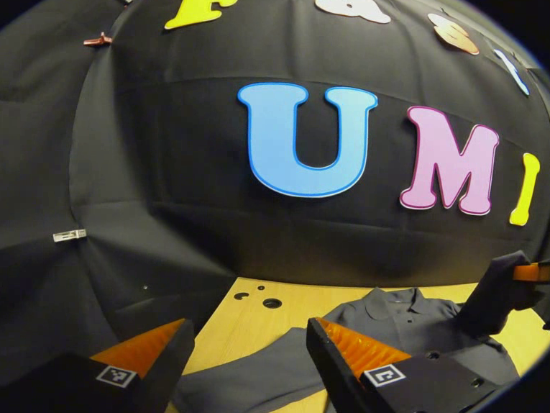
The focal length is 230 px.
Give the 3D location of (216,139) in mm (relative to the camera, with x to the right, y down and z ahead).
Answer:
(-136, -183, 512)

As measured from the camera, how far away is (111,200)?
504mm

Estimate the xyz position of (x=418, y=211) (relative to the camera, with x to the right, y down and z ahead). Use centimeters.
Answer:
(38.9, 0.7, 53.7)

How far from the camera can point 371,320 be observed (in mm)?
480

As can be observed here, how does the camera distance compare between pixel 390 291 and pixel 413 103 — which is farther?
pixel 390 291

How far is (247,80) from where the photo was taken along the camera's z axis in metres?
0.463

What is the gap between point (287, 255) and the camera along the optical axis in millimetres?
625

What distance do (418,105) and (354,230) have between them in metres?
0.417

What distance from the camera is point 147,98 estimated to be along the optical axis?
475 millimetres

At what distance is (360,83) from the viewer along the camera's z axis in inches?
17.76

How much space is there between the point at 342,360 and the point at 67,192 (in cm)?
65.4

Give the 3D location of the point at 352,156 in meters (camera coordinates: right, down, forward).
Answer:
(0.183, -0.133, 0.508)

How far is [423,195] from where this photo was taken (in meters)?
0.512

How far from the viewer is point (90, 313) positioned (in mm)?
417

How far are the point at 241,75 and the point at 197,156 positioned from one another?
9.98 inches

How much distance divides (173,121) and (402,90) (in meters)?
0.581

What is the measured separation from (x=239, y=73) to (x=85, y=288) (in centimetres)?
75.0

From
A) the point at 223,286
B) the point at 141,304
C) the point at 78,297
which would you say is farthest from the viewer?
the point at 223,286

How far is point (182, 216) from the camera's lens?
590 millimetres

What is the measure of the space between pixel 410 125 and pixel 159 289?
86.4cm

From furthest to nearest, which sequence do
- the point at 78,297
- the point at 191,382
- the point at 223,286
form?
the point at 223,286 → the point at 78,297 → the point at 191,382

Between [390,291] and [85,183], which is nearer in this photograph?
[85,183]
